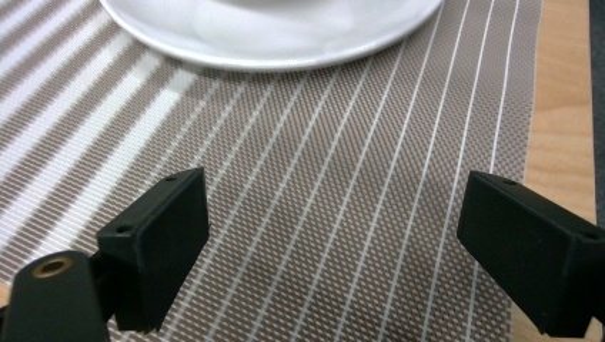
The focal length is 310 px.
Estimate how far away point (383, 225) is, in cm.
11.6
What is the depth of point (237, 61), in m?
0.132
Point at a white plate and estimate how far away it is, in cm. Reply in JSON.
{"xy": [234, 34], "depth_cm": 15.9}
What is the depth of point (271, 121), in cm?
13.9
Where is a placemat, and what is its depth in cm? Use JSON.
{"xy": [337, 150], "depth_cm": 13.1}
